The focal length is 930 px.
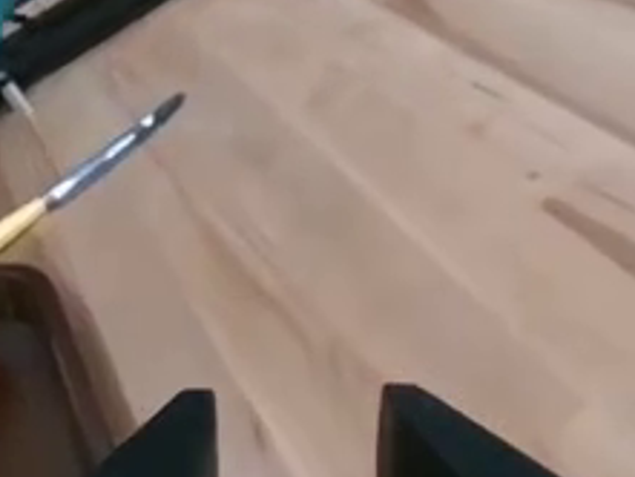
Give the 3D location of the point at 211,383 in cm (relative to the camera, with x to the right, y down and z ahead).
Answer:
(-4.3, 5.8, 36.8)

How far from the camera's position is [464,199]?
39.3cm

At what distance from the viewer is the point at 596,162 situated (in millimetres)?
381

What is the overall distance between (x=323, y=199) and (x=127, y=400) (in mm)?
128

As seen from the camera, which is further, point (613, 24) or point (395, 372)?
point (613, 24)

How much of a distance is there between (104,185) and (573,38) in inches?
10.03

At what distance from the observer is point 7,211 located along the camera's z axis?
1.792 ft

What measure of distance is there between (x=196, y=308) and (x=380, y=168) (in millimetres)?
106

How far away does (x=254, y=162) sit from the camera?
47.8 cm

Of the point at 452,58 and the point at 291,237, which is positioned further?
the point at 452,58

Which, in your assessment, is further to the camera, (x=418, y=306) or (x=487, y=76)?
(x=487, y=76)

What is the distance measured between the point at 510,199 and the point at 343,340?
0.088 meters

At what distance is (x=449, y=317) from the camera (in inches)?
13.72

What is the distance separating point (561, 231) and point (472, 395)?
0.079m

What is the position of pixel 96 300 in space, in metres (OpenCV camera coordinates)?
(-0.107, 0.030, 0.442)

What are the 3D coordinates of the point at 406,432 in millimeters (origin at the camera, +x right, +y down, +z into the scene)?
(8, 19, 92)

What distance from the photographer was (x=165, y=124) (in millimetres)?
547

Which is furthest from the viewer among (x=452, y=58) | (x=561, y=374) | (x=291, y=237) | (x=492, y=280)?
(x=452, y=58)

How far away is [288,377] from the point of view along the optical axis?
35.6 centimetres

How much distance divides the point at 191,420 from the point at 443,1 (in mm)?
462

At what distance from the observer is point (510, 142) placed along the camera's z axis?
411mm

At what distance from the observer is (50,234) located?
0.506 metres

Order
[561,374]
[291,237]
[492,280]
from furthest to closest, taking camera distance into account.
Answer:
[291,237]
[492,280]
[561,374]
